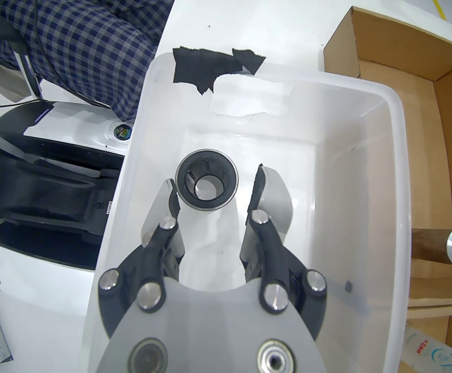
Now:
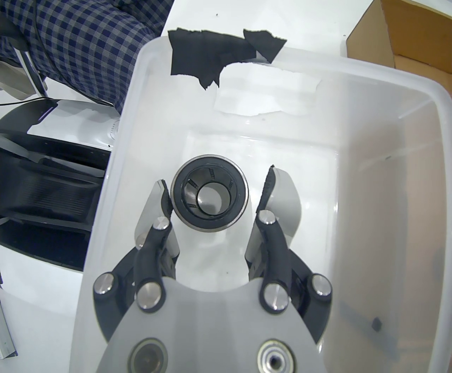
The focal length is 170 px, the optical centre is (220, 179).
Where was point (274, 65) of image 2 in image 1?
[256, 76]
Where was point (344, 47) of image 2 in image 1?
[321, 55]
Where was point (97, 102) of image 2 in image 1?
[92, 104]
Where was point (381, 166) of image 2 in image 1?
[347, 157]
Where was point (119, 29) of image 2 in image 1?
[117, 35]
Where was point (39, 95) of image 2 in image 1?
[35, 97]
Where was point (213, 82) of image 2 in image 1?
[208, 88]
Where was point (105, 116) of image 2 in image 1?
[101, 117]
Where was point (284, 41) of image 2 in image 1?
[264, 57]
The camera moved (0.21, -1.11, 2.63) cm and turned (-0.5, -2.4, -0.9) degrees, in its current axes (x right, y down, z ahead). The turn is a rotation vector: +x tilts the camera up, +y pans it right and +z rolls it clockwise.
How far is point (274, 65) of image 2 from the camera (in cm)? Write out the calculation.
Same point in image 1: (256, 76)
Lens distortion: too large to triangulate
Estimated depth ≈ 9.9 cm
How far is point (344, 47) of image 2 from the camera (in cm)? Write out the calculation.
Same point in image 1: (321, 55)
Lens distortion: too large to triangulate
Estimated depth ≈ 20.3 cm
